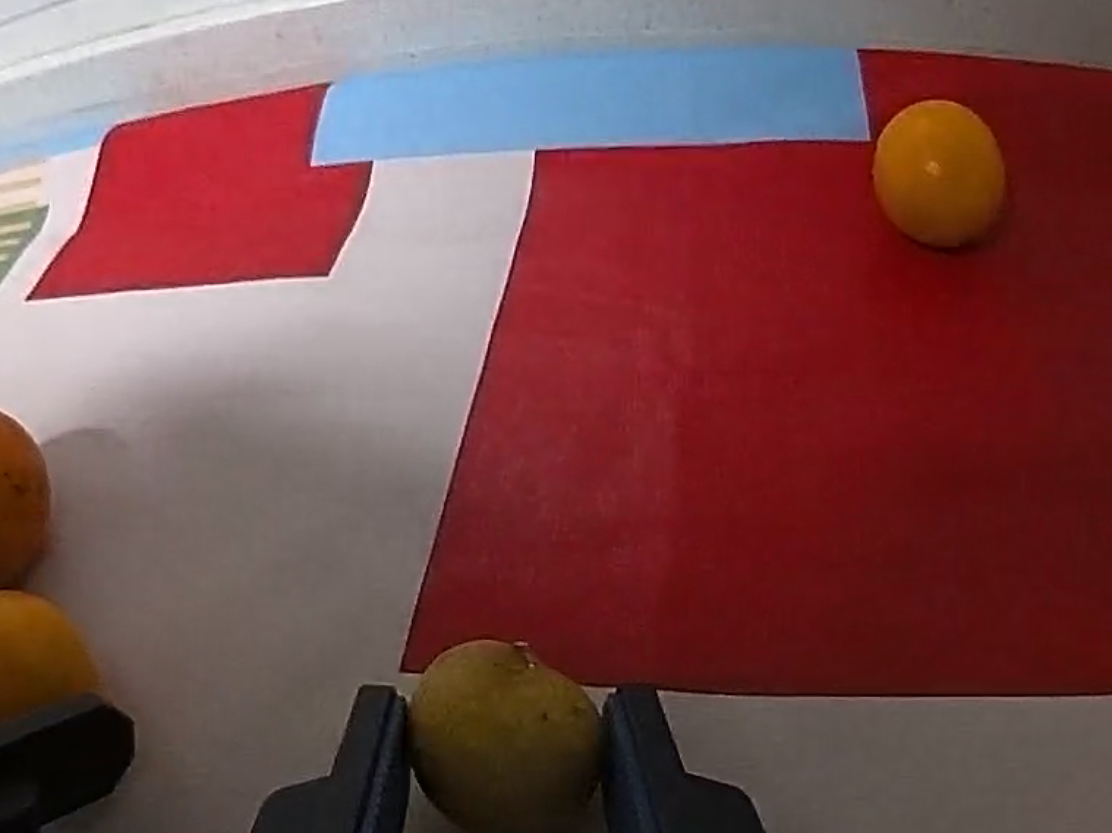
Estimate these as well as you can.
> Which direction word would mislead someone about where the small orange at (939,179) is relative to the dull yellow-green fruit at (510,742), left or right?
Left.
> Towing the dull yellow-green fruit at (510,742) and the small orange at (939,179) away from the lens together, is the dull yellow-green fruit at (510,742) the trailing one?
Yes.
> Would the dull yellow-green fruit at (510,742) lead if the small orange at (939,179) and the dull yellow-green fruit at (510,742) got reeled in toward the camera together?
Yes.
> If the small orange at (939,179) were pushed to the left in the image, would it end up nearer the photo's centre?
Yes.
